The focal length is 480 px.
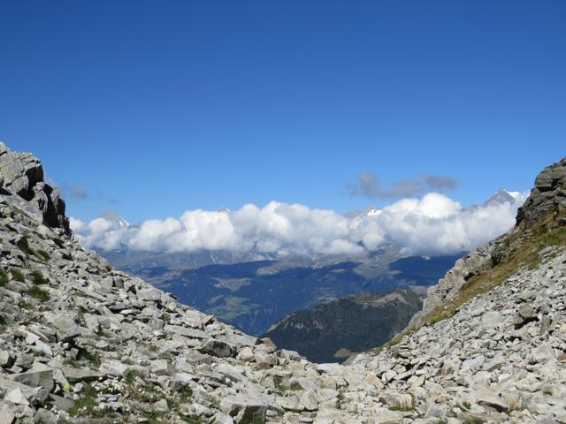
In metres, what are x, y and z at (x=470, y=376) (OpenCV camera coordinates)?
(10.24, 8.98, 25.88)

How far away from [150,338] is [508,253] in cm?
6195

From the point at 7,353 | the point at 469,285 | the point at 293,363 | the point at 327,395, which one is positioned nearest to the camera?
the point at 7,353

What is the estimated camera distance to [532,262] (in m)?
52.7

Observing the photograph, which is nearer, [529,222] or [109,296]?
[109,296]

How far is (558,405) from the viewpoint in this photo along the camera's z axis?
1758 centimetres

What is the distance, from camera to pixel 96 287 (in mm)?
30984

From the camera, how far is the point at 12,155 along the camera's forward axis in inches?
1875

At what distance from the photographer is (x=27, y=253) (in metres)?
30.8

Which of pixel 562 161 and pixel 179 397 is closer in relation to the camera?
pixel 179 397

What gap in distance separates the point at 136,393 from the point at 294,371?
12.4 metres

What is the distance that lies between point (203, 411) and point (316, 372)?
1374 centimetres

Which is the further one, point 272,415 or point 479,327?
point 479,327

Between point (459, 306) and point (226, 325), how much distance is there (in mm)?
33243

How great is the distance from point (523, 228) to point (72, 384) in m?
78.4

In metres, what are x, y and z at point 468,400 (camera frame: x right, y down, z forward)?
(7.54, 7.69, 19.34)

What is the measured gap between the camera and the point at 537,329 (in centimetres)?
2911

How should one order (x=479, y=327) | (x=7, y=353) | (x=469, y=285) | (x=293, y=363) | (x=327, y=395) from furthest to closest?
(x=469, y=285)
(x=479, y=327)
(x=293, y=363)
(x=327, y=395)
(x=7, y=353)

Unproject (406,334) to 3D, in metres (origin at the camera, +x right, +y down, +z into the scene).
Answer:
(16.64, 16.52, 64.06)

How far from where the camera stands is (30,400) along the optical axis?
529 inches

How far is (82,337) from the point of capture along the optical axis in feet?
69.2

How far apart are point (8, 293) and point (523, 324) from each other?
30264 mm

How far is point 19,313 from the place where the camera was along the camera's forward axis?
2141 cm
